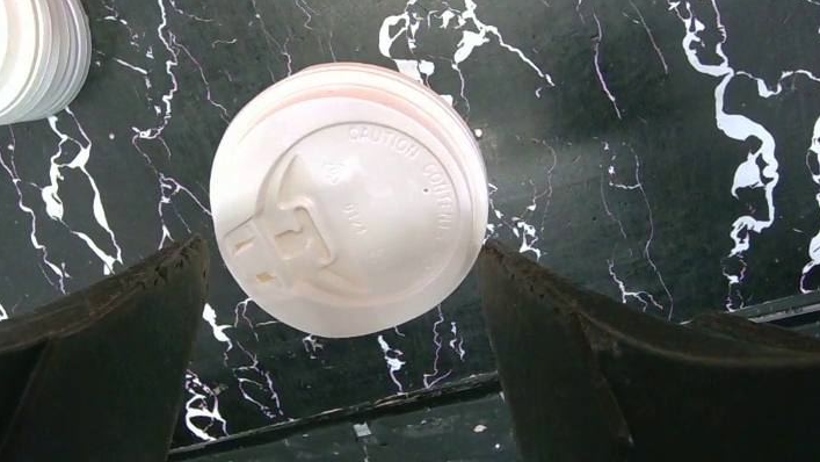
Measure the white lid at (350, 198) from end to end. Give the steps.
Physical size ≈ 8.3 cm
Edges: (213, 218), (485, 179)
Size in pixels = √((485 - 213)² + (218 - 179)²) = 275 px
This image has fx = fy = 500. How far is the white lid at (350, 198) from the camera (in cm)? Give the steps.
Distance = focal length · physical size / size in pixels = 500 · 8.3 / 275 = 15.1 cm
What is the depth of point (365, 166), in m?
0.147
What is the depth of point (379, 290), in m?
0.158
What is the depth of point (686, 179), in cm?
26.2
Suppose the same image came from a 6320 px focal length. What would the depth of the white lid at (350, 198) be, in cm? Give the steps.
Distance = focal length · physical size / size in pixels = 6320 · 8.3 / 275 = 190.7 cm
